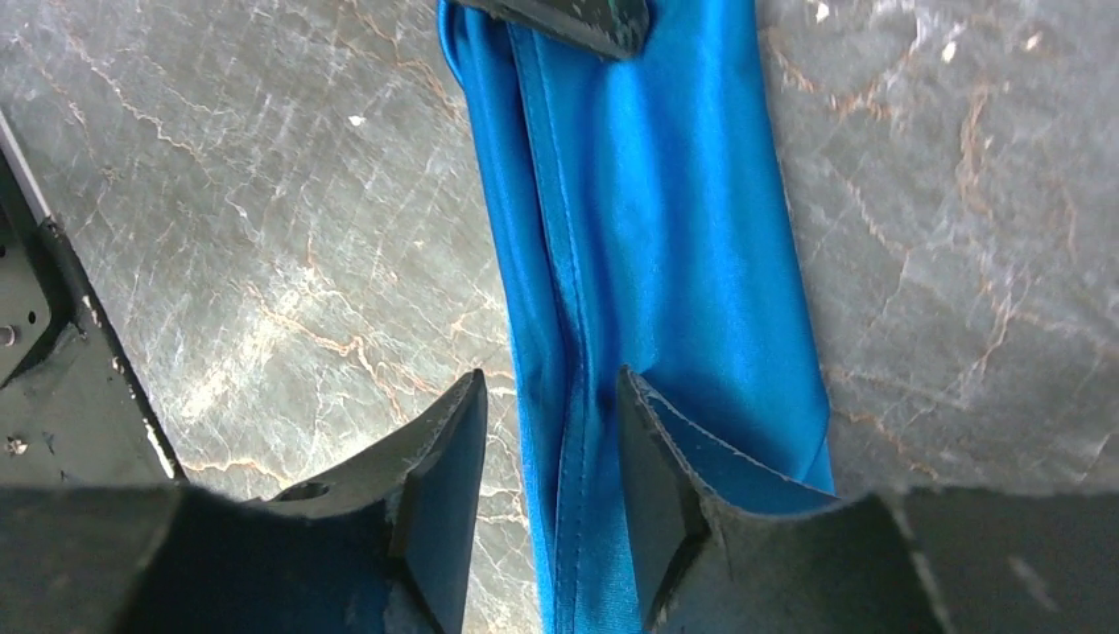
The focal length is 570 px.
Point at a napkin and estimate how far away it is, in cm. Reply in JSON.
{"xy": [660, 238], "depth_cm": 15.4}
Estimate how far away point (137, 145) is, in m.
0.251
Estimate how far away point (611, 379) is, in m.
0.162
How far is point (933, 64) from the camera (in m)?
0.136
